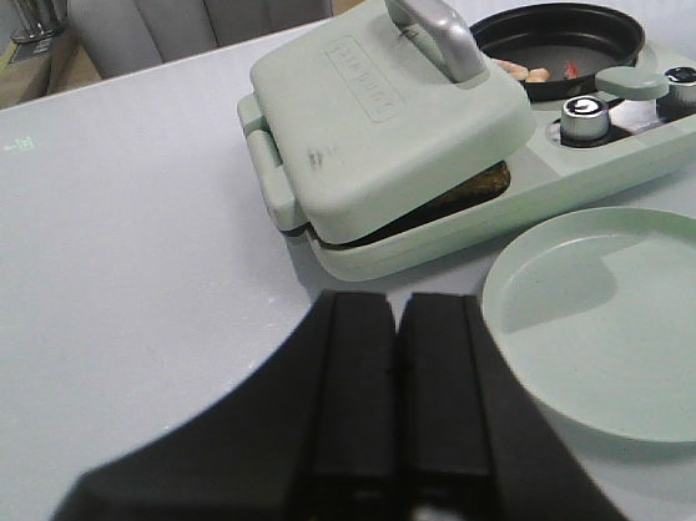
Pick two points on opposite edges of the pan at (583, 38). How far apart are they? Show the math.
Real span ≈ 12.4 cm
Opposite edges: (504, 59), (644, 34)
Span in pixels = √((644 - 504)² + (59 - 34)²) = 142 px
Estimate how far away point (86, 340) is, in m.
0.453
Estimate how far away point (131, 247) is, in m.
0.535
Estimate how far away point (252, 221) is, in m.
0.538
